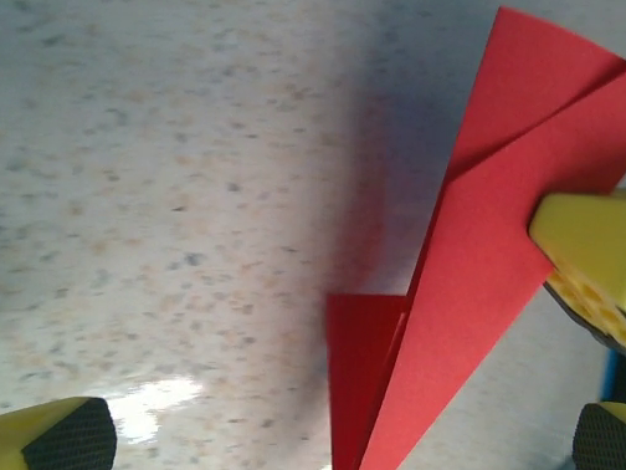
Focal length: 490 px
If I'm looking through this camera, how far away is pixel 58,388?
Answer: 0.127 m
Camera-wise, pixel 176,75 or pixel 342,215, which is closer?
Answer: pixel 176,75
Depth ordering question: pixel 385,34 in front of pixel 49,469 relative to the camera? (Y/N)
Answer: N
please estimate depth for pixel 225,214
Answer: 0.156 m
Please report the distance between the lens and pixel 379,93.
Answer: 0.199 m
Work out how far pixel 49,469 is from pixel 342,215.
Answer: 0.137 m
